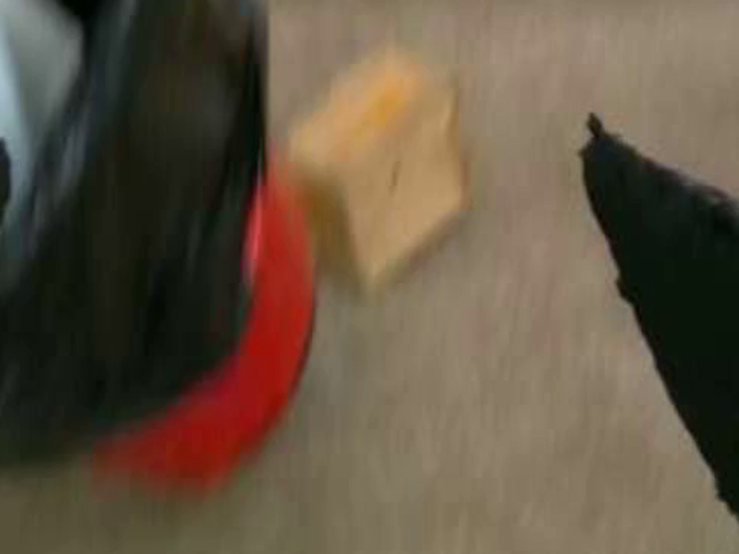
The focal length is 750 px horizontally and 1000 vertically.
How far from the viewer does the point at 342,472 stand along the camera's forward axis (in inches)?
22.67

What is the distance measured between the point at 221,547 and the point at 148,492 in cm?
6.1

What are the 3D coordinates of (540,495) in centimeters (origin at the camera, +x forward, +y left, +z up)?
(60.4, -12.4, -12.1)

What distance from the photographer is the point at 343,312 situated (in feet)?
2.093

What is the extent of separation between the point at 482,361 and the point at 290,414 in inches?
6.58

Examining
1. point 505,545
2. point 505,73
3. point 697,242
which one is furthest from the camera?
point 505,73

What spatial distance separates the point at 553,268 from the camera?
715 millimetres

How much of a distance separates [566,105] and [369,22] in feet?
0.714

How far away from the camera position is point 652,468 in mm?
638

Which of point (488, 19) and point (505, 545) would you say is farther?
point (488, 19)

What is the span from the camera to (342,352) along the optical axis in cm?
62.3

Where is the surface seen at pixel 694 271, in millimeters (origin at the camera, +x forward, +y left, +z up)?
(109, -43, 1)

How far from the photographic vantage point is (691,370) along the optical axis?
112mm

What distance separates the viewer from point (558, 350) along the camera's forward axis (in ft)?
2.202

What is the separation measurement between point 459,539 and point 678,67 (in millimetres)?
524

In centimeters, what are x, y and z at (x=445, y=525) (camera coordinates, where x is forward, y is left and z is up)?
(57.5, -5.2, -13.4)

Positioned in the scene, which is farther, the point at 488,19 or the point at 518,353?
the point at 488,19

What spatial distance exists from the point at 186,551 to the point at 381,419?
169 millimetres

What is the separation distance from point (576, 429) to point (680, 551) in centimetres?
9.1

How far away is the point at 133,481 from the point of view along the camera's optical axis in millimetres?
535

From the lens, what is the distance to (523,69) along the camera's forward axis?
0.839m

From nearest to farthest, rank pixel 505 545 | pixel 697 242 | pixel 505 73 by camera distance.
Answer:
pixel 697 242 → pixel 505 545 → pixel 505 73
